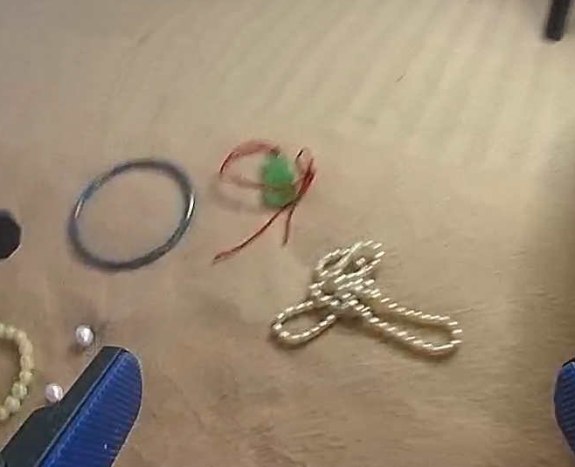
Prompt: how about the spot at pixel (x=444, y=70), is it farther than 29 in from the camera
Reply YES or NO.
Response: NO.

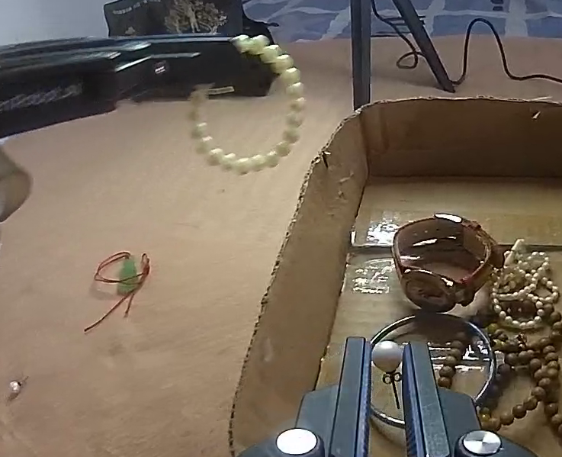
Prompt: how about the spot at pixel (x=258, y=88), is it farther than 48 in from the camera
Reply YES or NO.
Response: NO.

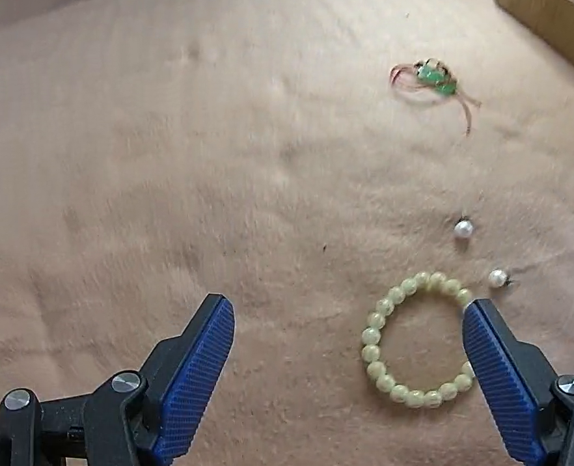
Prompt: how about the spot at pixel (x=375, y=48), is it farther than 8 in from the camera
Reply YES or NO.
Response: YES.

